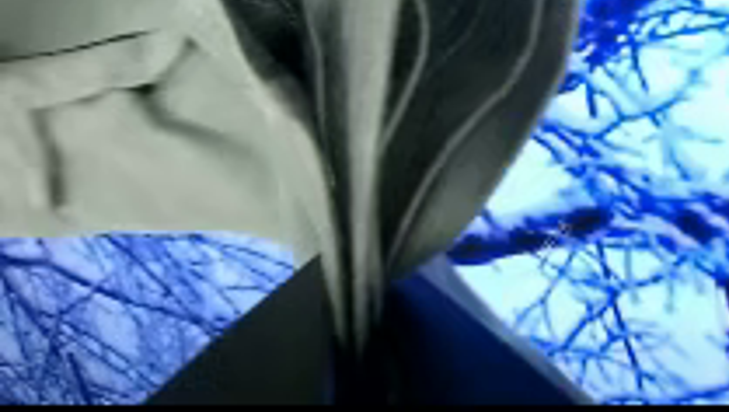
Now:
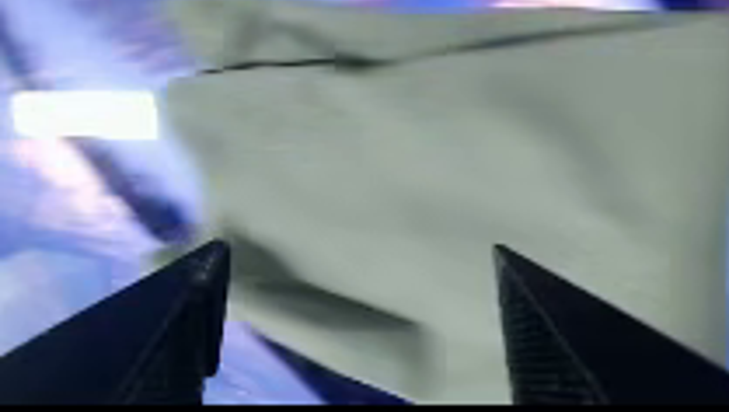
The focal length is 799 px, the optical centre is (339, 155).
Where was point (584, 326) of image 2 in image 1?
on the gripper
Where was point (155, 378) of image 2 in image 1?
on the gripper
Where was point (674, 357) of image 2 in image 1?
on the gripper
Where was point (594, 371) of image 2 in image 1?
on the gripper
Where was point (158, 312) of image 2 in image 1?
on the gripper
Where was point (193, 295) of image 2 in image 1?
on the gripper
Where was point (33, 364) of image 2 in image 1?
on the gripper
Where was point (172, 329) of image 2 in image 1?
on the gripper
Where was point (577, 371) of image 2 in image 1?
on the gripper
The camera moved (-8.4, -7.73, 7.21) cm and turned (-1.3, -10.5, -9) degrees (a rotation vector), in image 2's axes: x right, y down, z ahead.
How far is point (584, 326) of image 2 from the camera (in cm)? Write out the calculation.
Match in image 1: it moves with the camera, so can't triangulate
Depth by eye ≈ 12.2 cm
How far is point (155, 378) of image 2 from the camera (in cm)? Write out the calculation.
Match in image 1: it moves with the camera, so can't triangulate
Depth by eye ≈ 12.6 cm
